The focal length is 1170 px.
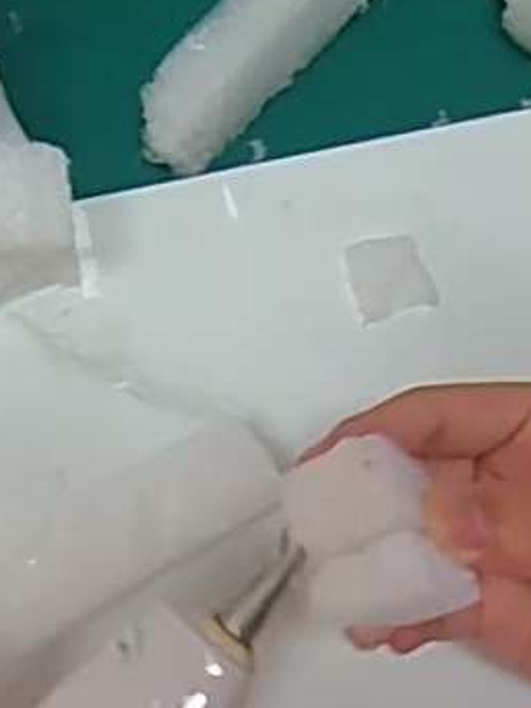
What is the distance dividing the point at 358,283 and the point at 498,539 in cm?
15.6

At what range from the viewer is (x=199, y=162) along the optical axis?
417 mm

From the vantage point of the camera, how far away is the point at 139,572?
0.319 m

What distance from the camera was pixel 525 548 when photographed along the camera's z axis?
0.268 meters

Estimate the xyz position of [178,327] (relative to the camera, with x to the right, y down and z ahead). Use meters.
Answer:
(-0.029, -0.009, 0.395)

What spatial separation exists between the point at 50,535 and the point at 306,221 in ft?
0.499

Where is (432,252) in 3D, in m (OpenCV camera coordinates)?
(0.058, -0.035, 0.411)

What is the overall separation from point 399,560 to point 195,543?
90 millimetres

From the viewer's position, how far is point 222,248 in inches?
16.04

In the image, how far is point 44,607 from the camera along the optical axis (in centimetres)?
31.0

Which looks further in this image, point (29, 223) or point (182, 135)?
point (182, 135)

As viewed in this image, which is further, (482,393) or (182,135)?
(182,135)

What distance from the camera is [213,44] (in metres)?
0.402

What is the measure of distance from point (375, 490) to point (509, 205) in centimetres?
19.7

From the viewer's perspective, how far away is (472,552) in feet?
0.876

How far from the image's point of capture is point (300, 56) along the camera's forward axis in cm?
43.9

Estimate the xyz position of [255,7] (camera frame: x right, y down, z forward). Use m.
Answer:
(-0.004, -0.121, 0.406)

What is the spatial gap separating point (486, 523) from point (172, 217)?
0.601ft

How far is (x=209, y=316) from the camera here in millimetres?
398

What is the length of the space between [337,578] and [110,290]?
0.173 meters
